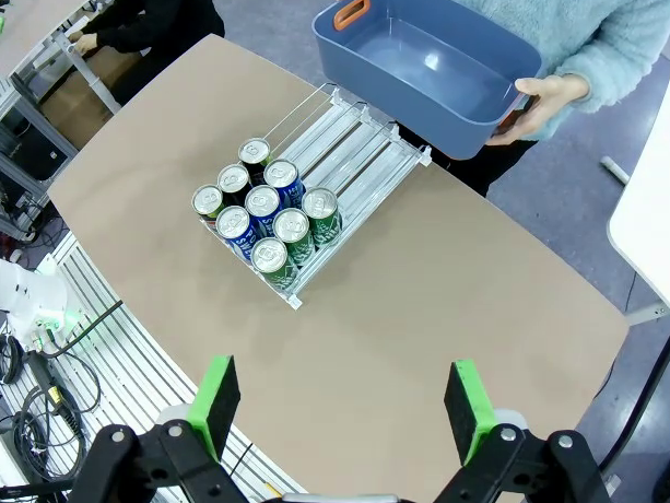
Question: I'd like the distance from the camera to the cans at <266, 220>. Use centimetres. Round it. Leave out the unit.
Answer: 57

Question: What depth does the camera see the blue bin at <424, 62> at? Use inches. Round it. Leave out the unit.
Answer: 21

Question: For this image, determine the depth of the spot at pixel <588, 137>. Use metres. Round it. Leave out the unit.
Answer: 1.72

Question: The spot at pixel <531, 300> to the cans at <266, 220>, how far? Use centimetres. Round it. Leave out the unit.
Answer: 47

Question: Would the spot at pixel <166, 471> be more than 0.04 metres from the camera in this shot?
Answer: Yes.

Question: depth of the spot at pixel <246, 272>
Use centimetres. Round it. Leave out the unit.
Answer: 68

